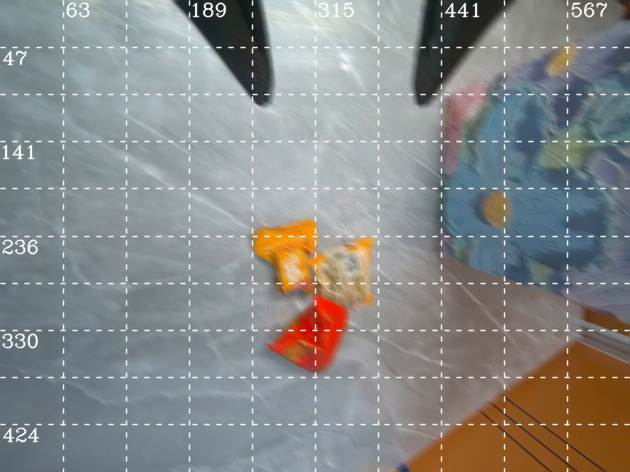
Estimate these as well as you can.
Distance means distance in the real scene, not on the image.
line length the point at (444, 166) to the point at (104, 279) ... 39.7 centimeters
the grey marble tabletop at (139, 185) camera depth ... 24.7 centimeters
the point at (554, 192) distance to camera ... 21.3 centimeters
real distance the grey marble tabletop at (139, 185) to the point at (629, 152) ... 37.9 centimeters
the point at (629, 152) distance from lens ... 16.4 centimeters
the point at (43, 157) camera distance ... 22.5 centimeters
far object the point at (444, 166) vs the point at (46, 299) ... the point at (444, 166)
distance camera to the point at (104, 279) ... 25.0 centimeters
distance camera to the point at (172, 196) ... 25.7 centimeters
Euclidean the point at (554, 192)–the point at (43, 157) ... 41.3 centimeters
